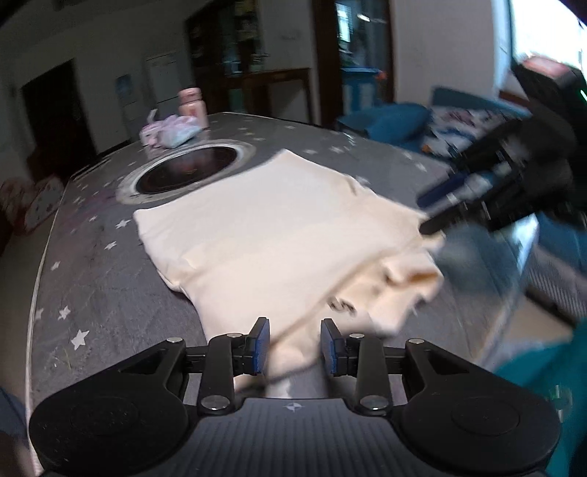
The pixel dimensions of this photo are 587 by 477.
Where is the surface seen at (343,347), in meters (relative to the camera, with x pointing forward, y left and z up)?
(0.106, -0.020, -0.037)

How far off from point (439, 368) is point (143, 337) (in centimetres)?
22.6

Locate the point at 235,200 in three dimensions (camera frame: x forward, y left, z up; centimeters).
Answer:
(36.0, 8.1, 7.7)

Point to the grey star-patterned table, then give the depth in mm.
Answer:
[103, 286], 262 mm

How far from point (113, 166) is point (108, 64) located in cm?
432.2

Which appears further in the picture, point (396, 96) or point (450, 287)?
point (396, 96)

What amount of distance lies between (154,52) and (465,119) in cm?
469.4

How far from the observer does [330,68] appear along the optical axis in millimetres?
2138

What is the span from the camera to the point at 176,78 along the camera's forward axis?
338.5cm

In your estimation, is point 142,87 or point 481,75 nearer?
point 481,75

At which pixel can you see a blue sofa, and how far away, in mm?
(389, 120), 1233 mm

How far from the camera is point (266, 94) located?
9.315 feet

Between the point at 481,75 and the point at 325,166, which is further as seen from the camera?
the point at 481,75

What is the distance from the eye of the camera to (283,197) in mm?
354

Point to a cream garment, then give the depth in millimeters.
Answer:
[264,235], 291 millimeters

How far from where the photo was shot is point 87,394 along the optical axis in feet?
0.16

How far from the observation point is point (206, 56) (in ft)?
11.37

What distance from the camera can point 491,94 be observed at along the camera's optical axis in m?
1.15

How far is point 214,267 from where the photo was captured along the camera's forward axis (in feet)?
0.83

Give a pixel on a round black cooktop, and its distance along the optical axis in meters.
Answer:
[187,170], 0.514 meters

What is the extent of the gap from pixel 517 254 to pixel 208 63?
194.30 inches
